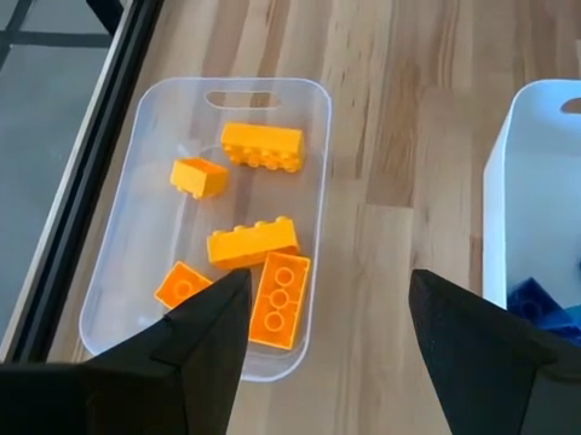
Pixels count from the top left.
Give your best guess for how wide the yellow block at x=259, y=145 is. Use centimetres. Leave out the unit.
3.3
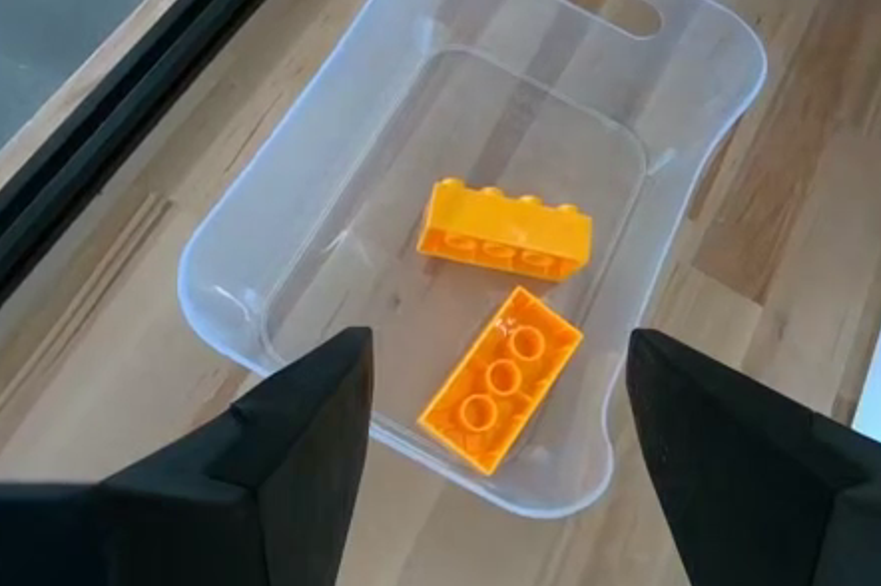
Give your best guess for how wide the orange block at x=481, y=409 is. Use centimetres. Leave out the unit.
3.3
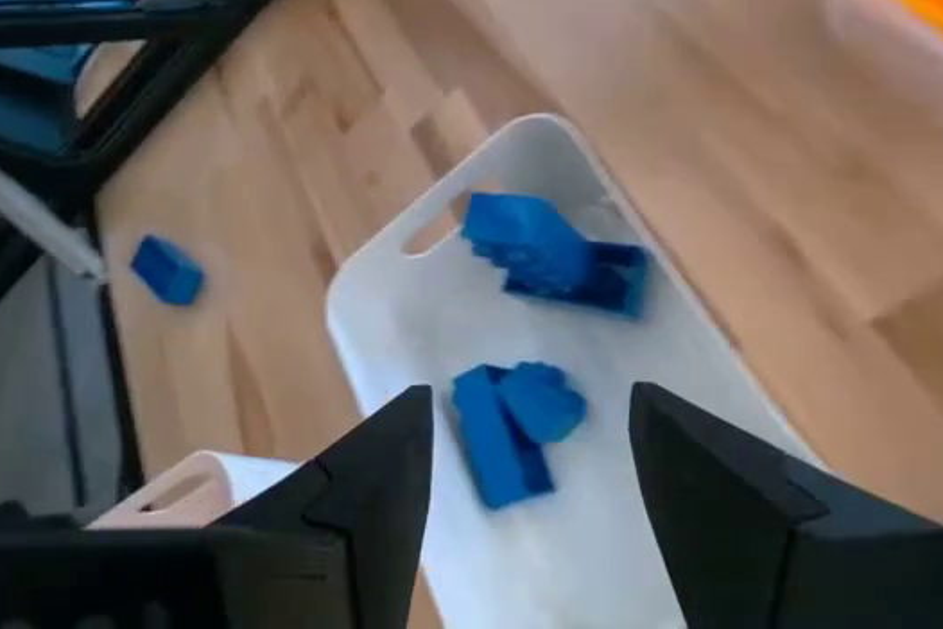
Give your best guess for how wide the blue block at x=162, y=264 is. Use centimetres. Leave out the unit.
3.8
